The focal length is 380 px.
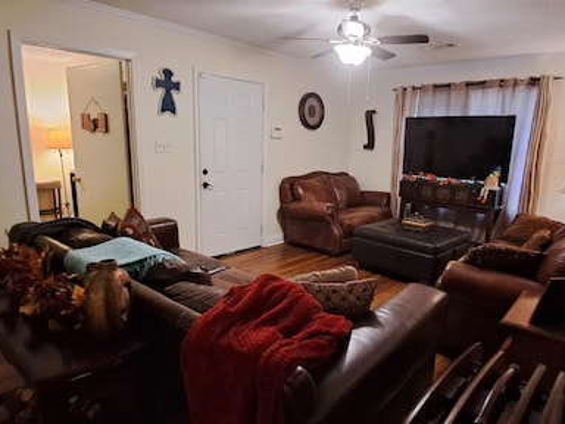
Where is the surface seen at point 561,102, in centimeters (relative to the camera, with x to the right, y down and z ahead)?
(303, -119, 387)

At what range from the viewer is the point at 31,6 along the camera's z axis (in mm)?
2768

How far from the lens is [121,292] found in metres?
1.24

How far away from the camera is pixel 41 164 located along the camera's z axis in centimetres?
579

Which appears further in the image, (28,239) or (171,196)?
(171,196)

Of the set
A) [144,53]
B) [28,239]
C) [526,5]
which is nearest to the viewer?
[28,239]

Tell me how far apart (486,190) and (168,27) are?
3.64m

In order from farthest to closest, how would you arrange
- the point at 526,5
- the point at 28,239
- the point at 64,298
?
the point at 526,5, the point at 28,239, the point at 64,298

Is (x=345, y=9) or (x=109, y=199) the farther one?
(x=109, y=199)

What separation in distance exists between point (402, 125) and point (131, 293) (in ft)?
14.7

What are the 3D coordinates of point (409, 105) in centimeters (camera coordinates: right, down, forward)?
(171, -142, 490)

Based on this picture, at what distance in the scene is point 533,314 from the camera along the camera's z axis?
158 centimetres

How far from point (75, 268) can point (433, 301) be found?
4.94 feet

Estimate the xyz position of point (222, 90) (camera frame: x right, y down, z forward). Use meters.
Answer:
(-0.61, -1.27, 4.00)

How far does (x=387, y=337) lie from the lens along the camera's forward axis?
130 centimetres

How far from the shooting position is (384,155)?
5.30 m

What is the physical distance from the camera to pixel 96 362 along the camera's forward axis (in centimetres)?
113

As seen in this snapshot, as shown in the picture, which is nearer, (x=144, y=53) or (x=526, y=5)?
(x=526, y=5)

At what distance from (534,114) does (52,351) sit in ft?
15.5

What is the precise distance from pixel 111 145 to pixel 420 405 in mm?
3588

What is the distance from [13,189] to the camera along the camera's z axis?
2830mm

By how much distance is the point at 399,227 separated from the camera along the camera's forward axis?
384cm

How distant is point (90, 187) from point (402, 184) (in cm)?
358
